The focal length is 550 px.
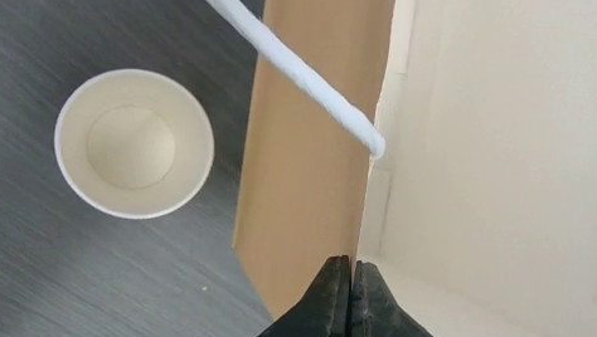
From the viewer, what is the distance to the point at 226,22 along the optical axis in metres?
0.459

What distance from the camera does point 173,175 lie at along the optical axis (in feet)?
1.317

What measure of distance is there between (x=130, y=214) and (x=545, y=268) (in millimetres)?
238

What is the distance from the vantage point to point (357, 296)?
0.369ft

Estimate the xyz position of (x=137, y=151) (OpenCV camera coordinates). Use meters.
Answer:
(-0.118, -0.012, 0.422)

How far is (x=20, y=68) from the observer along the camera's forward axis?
415 mm

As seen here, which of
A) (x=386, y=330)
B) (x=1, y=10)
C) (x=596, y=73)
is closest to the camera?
(x=386, y=330)

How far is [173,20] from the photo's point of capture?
447mm

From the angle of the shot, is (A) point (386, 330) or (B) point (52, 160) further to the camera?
(B) point (52, 160)

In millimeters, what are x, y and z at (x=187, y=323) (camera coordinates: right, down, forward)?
(-90, 127, 447)

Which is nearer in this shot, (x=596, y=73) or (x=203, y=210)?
(x=596, y=73)

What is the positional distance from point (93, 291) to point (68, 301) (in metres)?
0.019

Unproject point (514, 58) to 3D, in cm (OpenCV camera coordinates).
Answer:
(10.4, -5.3, 25.7)

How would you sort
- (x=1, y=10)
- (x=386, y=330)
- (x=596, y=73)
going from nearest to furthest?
(x=386, y=330) < (x=596, y=73) < (x=1, y=10)

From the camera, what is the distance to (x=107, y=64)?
432 millimetres

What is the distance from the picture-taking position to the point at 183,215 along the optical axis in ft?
1.468

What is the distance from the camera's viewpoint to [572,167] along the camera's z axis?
0.811 ft

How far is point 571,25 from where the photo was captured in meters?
0.248

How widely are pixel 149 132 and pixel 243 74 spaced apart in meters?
0.092

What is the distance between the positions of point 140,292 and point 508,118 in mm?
313

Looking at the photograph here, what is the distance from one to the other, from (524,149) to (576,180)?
0.028m

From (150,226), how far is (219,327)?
0.331ft

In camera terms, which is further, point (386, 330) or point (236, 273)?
point (236, 273)
